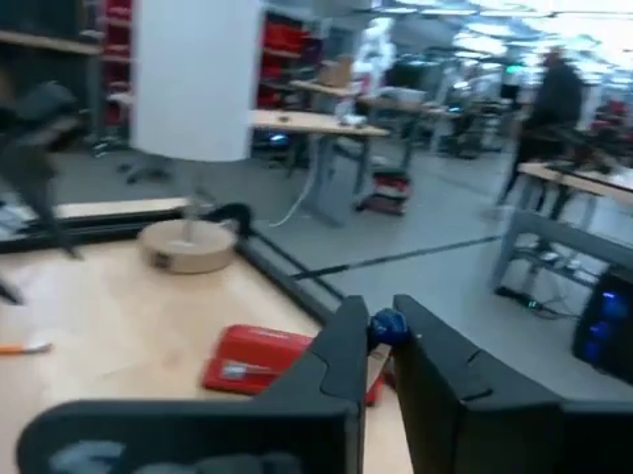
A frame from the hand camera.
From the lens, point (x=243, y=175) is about 164.1 in away.
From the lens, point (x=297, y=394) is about 2.3 in away.
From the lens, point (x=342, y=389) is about 2.4 in away.
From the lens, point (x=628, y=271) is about 78.7 in away.
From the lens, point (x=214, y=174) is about 160.2 in away.
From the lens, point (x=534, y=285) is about 105.8 in away.
